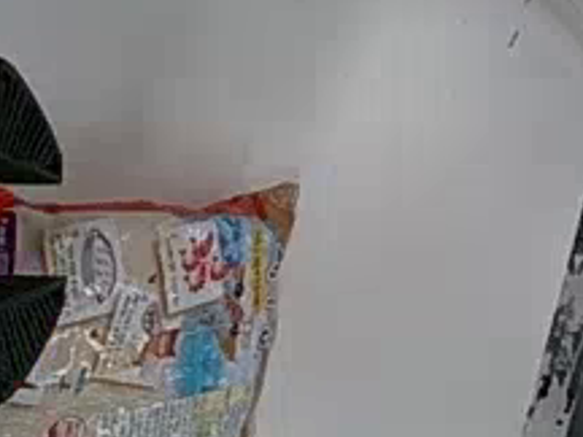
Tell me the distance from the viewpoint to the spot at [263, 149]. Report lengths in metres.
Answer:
~0.348 metres
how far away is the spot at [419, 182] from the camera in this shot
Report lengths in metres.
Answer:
~0.418 metres
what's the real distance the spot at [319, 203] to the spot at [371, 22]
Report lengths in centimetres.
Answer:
~12.4 centimetres
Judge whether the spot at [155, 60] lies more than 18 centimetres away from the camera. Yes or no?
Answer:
yes
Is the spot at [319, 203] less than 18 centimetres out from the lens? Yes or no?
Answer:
no
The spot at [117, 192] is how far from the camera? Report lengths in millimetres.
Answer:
~301 millimetres
